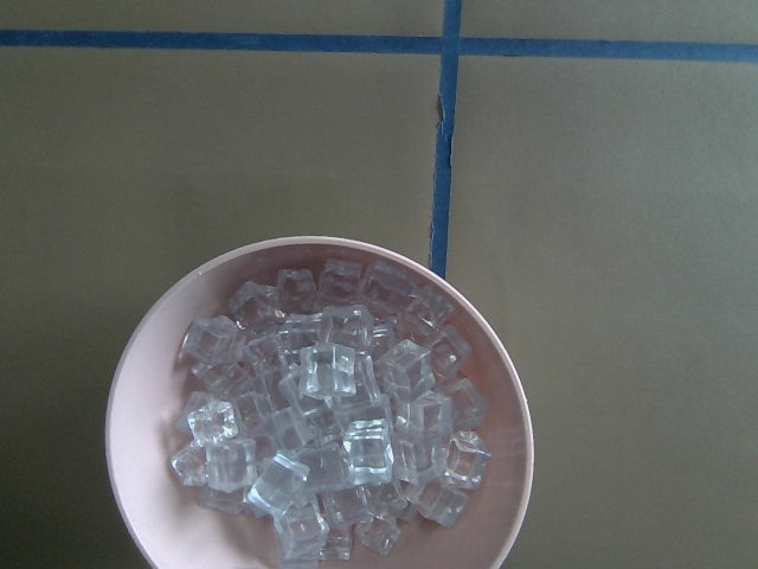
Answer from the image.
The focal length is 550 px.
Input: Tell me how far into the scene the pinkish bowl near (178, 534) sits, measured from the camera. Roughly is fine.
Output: Somewhere near 29 cm.
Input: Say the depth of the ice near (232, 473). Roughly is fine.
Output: It's 30 cm away.
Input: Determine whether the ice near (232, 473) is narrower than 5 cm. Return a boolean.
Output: true
